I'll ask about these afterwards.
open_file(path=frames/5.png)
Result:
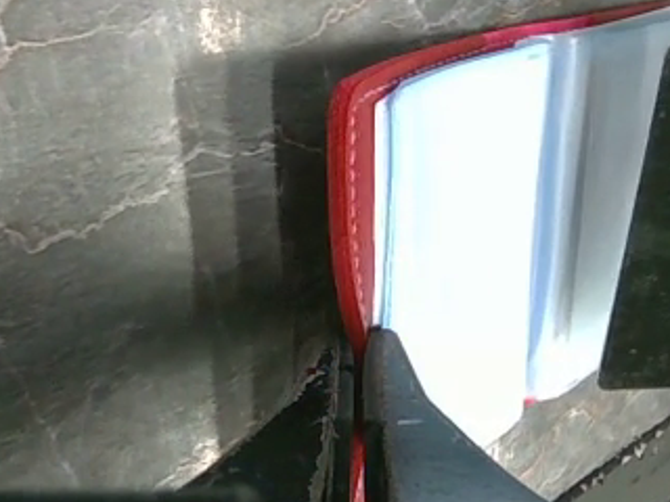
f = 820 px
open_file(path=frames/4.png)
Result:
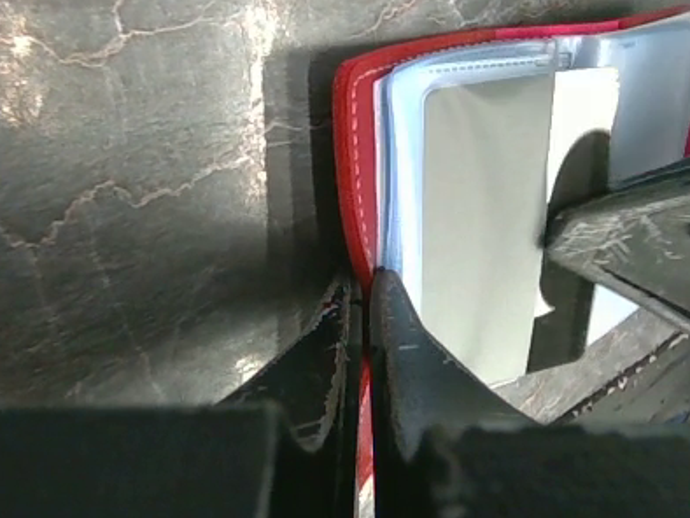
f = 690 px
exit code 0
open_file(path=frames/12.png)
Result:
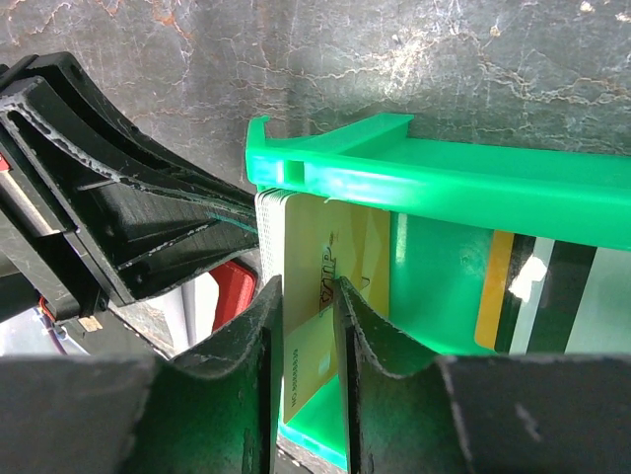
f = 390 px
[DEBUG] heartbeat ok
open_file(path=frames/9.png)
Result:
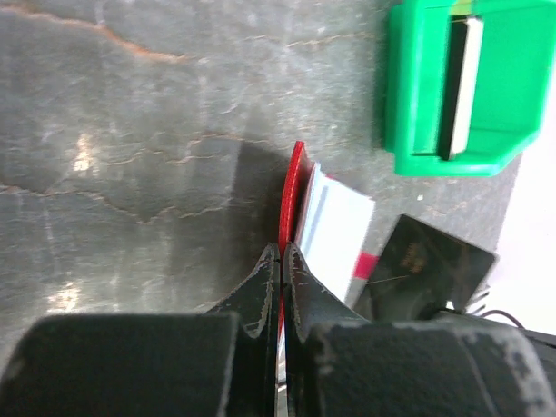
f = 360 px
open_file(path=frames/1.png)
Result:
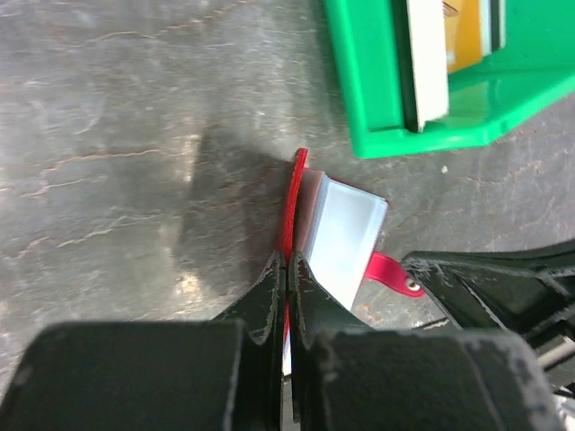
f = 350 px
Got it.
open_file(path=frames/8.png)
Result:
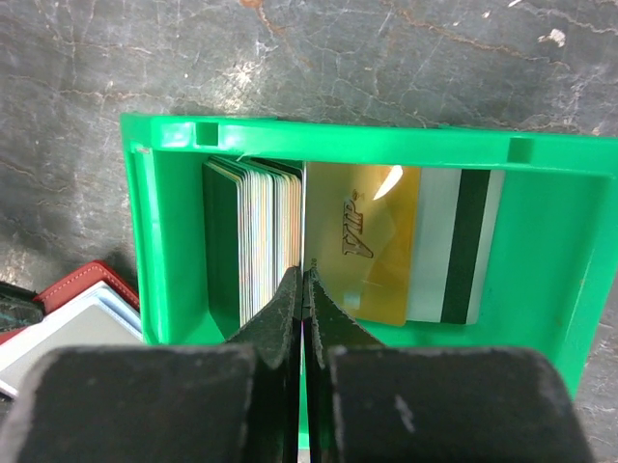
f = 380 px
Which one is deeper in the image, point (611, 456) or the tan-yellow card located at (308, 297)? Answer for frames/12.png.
The tan-yellow card located at (308, 297).
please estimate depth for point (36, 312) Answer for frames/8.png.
About 20.2 centimetres.
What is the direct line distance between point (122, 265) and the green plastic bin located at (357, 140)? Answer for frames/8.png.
About 16.9 centimetres.
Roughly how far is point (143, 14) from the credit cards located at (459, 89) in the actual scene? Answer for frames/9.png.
About 18.8 centimetres.
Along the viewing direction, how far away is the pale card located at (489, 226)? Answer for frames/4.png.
About 16.2 centimetres.
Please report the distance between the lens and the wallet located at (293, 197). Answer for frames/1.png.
About 14.3 centimetres.
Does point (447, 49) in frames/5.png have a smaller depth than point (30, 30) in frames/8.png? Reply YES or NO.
YES.
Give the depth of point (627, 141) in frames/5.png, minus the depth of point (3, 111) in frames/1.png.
8.0 centimetres.
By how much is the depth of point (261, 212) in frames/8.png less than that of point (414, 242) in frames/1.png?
14.5 centimetres.
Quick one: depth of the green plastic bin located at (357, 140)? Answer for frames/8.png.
About 11.1 centimetres.
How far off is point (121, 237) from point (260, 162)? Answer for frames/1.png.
About 8.2 centimetres.
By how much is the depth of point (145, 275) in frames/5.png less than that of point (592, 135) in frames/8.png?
4.2 centimetres.
